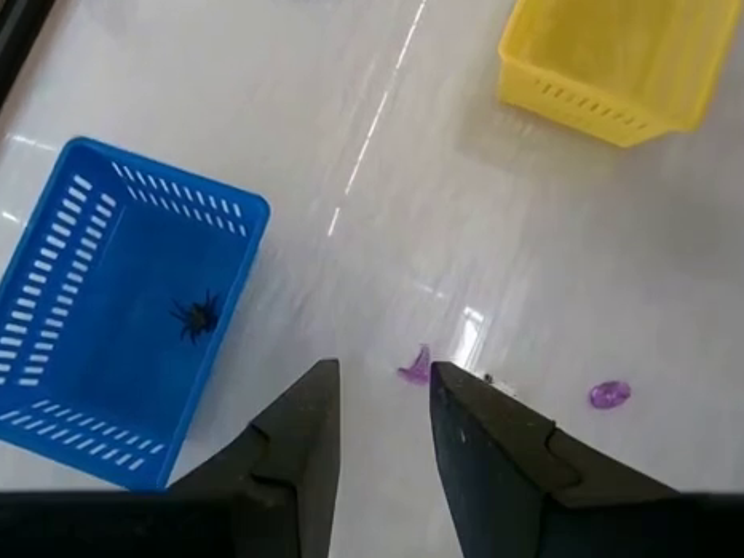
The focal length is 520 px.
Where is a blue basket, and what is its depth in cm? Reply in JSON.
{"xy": [106, 355], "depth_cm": 30.2}
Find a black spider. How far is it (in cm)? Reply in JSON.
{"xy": [197, 314], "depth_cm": 30.5}
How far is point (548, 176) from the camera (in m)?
0.32
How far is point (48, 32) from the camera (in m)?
0.34
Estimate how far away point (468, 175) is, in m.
0.32
